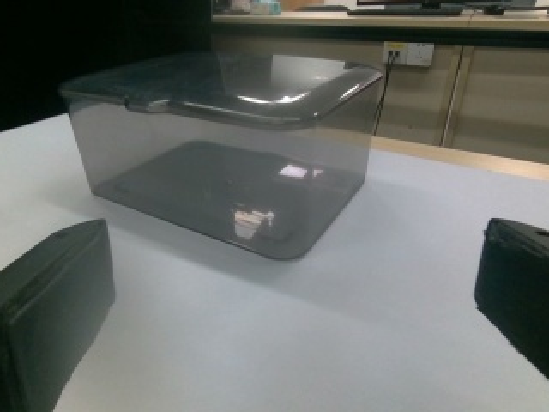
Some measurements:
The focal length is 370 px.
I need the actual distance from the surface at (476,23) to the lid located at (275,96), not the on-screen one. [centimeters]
122.7 cm.
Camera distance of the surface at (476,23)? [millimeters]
1166 mm.
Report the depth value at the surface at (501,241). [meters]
0.083 m.
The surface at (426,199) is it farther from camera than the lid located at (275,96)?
Yes.
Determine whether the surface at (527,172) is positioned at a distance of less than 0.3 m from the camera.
No.
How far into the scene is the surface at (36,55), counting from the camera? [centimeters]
115.8 cm.
